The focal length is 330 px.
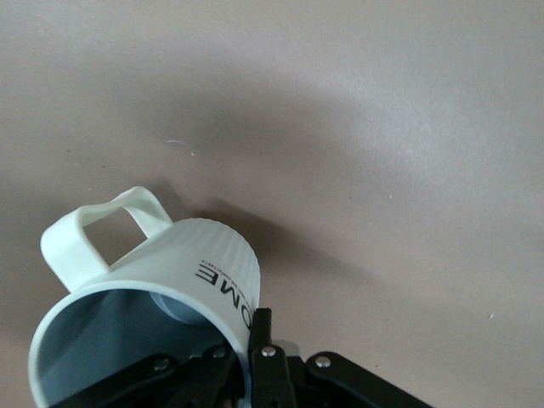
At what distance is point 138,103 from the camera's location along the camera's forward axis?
212 mm

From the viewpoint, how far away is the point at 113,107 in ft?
0.705

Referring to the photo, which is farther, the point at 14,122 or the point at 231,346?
the point at 14,122

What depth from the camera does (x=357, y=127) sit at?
19.9 centimetres

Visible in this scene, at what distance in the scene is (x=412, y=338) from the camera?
229 millimetres

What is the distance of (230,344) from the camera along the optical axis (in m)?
0.121

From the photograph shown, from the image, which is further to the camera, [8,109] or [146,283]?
[8,109]

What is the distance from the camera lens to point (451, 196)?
0.662ft

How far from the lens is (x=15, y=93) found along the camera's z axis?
0.725 ft

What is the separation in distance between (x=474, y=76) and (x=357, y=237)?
115 millimetres

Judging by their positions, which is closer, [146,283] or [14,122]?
[146,283]

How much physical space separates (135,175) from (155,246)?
4.02 inches

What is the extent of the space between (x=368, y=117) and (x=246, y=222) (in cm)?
10.2

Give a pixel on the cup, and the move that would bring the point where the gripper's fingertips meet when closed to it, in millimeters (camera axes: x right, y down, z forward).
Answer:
[170,280], offset (-25, -33, -49)

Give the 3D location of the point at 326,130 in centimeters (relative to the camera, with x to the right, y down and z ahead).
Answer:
(3.2, -4.6, 20.1)

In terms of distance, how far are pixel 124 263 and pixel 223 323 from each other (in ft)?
0.159

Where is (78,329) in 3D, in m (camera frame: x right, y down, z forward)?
(-0.082, 0.052, 0.136)

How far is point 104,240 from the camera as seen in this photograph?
0.238 meters
